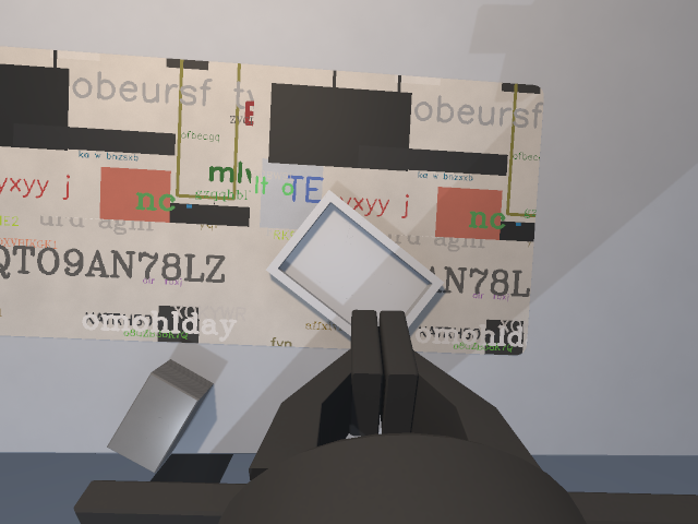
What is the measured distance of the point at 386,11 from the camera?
32.4cm

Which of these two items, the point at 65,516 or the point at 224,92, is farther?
the point at 65,516

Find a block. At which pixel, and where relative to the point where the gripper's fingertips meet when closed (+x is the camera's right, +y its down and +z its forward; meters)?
[159, 415], offset (-0.162, 0.096, 0.164)

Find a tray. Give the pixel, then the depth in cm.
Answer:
(351,266), 32.7 cm

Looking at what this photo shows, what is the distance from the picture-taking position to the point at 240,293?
327 mm

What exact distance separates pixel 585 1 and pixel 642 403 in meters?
0.378

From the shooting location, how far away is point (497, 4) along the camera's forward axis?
1.075ft

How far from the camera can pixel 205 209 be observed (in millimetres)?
323

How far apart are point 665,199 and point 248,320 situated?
1.326 feet

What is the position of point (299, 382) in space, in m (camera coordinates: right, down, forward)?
(-0.045, 0.110, 0.333)

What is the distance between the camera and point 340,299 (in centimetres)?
32.8

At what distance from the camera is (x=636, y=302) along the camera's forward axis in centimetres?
34.4

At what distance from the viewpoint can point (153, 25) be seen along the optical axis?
31.5cm

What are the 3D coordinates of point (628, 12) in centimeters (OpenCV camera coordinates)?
(25.6, -22.8, 33.3)

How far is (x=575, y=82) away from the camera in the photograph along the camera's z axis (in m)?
0.333

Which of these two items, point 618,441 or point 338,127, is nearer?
point 338,127

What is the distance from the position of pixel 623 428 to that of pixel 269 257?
372 millimetres

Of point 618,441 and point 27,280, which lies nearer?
point 27,280

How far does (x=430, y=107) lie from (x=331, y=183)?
113mm
